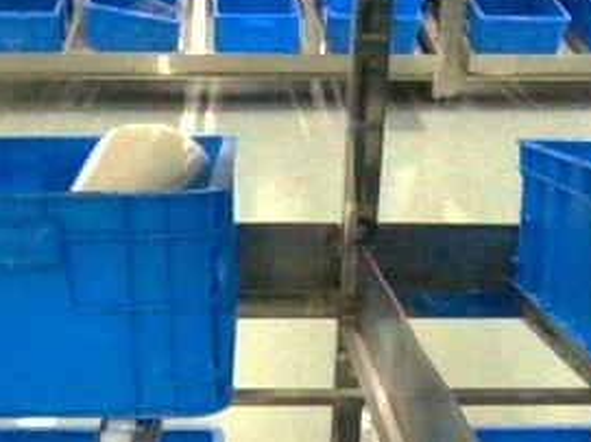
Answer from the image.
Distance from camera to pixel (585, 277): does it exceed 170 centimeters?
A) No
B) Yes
A) No
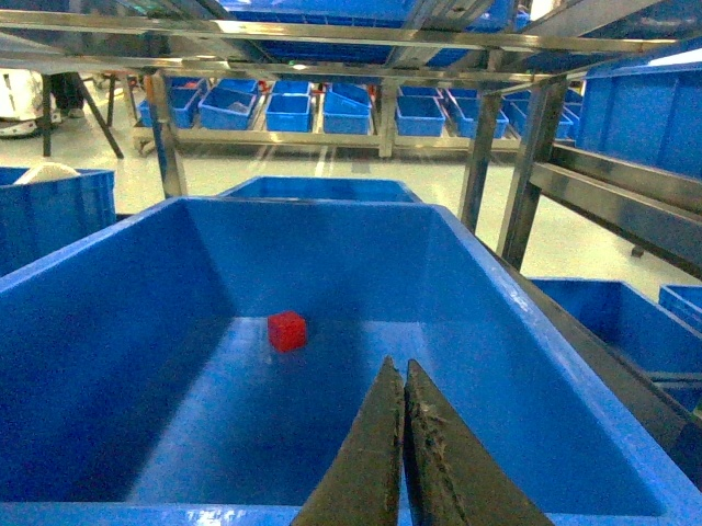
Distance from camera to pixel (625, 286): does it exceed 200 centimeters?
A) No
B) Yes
A) No
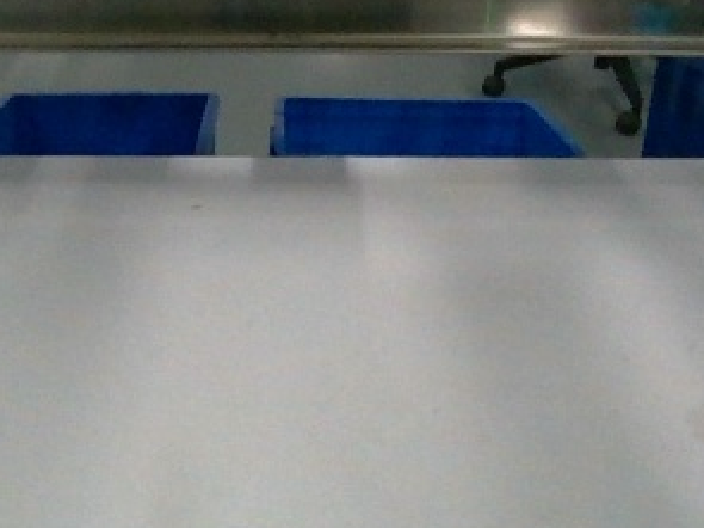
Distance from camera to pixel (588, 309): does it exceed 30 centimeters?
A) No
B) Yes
B) Yes
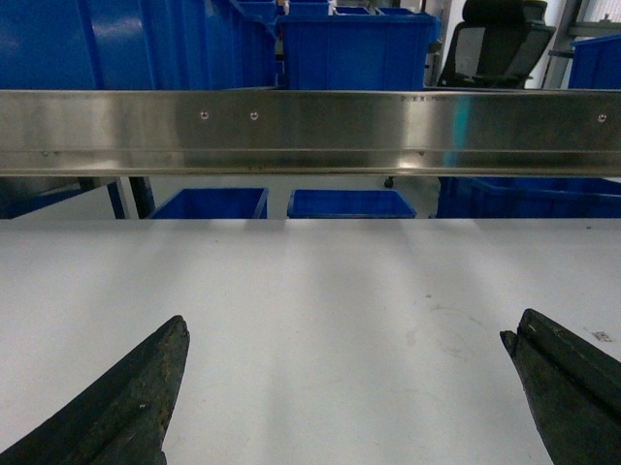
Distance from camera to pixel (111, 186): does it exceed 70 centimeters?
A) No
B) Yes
B) Yes
